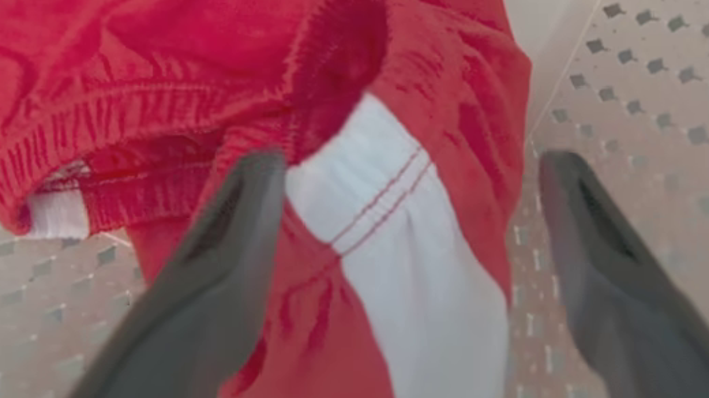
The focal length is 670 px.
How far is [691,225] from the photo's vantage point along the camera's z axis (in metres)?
0.118

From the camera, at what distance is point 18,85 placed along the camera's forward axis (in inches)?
6.47

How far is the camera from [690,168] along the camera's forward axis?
12.4 centimetres

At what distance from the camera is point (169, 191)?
0.565 feet

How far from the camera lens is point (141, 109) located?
15.5cm

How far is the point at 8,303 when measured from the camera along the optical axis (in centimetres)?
17.9

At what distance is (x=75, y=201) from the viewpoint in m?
0.182

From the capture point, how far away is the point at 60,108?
0.160 meters

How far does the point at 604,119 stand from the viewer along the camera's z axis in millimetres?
162

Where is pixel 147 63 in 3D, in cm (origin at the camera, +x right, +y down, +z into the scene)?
(-4.8, -3.2, 15.9)
